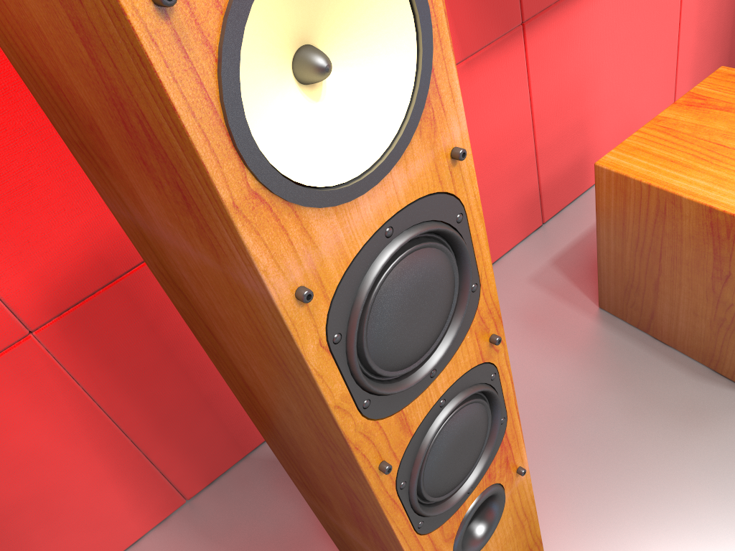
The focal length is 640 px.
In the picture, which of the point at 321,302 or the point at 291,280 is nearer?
the point at 291,280

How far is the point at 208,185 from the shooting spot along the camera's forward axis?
34 centimetres

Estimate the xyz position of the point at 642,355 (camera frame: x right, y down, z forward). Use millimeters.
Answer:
(519, 151, 1199)

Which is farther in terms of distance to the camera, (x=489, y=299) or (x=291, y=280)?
(x=489, y=299)

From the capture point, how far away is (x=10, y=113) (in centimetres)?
77

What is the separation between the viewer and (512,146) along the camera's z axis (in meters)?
1.34

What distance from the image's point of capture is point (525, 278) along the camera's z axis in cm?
142

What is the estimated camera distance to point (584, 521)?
3.31 feet

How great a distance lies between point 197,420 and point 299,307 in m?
0.82

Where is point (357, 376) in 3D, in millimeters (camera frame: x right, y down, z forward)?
(-7, 75, 475)

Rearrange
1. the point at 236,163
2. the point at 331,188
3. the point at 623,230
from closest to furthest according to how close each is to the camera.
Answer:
the point at 236,163 → the point at 331,188 → the point at 623,230

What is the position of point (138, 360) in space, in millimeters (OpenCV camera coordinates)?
(-369, 137, 1025)

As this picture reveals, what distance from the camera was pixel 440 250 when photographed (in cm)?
50

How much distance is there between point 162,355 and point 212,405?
163mm

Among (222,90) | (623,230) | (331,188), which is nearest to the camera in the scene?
(222,90)

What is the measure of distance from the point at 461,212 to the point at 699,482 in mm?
769

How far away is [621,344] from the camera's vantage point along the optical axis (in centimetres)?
123

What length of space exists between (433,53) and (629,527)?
2.81ft

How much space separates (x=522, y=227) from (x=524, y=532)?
782 mm

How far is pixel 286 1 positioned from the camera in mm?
343

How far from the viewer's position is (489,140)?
1289mm

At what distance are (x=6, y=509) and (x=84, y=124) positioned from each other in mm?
833

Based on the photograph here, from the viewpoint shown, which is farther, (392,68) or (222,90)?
(392,68)
